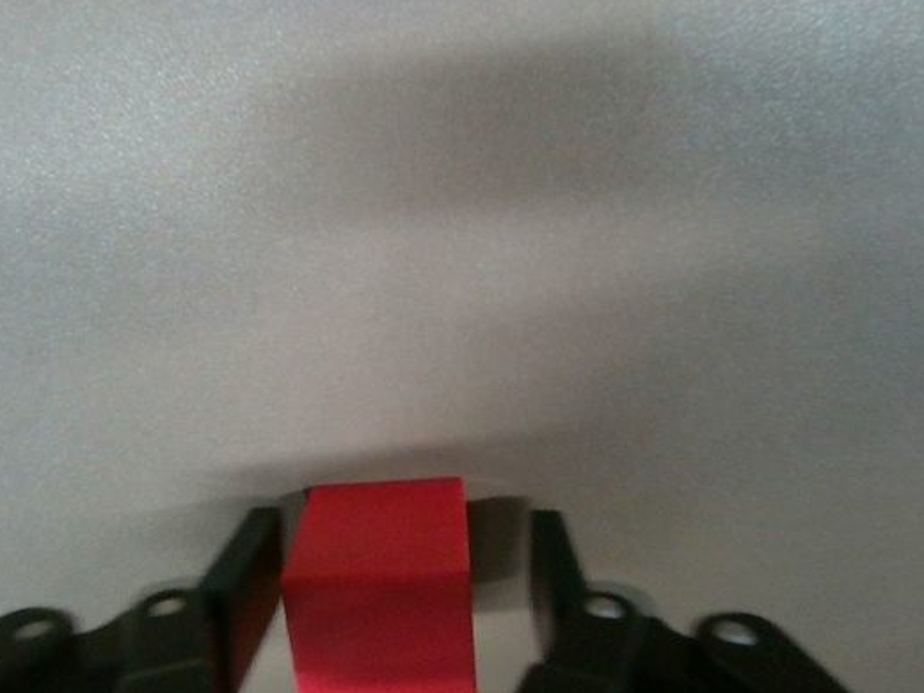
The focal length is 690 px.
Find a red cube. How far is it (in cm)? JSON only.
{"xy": [379, 594], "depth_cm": 12.3}
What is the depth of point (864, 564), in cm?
15.6
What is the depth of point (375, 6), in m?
0.13
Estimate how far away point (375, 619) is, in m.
0.12
